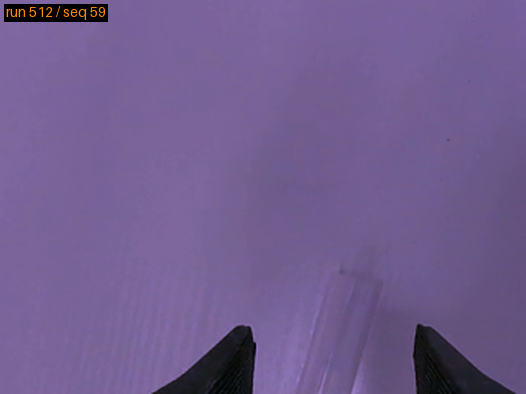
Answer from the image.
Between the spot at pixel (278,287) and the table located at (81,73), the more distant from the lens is the table located at (81,73).
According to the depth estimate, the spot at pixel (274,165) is 20 cm from the camera.
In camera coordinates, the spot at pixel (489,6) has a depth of 18 cm.
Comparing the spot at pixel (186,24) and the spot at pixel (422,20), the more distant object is the spot at pixel (186,24).
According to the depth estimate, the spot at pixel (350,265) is 19 cm from the camera.
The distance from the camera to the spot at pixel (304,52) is 21 cm.
